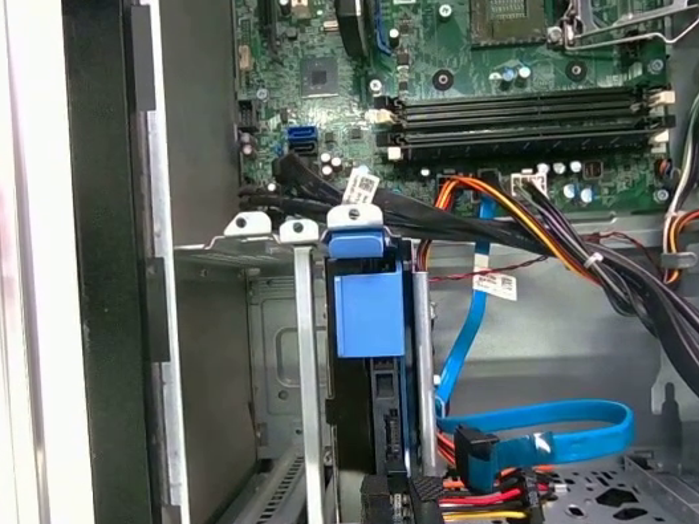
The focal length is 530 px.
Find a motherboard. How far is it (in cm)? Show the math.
Pixel: (417, 78)
Opposite edges: (238, 93), (670, 93)
Size in pixels = 670 - 238 = 432 px
Real size: about 24.0 cm
Distance = focal length * real size / size in pixels = 530 * 24.0 / 432 = 29.4 cm
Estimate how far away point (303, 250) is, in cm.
17.0
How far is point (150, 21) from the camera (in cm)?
15.8
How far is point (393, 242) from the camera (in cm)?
17.2
